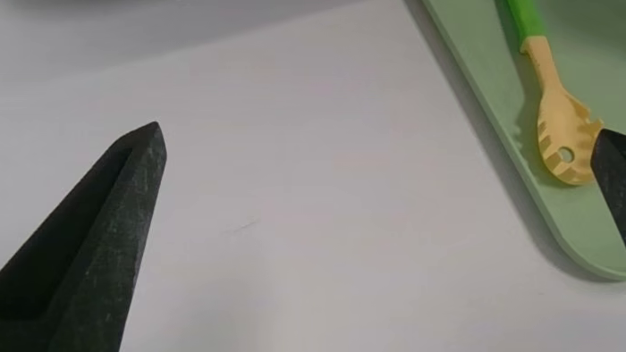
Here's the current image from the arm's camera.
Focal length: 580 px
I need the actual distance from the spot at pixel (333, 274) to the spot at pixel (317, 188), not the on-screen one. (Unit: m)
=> 0.048
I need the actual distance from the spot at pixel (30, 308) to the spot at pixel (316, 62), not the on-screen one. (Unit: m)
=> 0.288
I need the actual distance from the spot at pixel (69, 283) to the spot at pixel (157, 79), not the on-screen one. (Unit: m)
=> 0.278
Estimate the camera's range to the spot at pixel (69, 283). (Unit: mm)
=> 80
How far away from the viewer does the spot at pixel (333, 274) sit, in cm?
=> 28.7
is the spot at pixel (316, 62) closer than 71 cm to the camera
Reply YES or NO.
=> YES
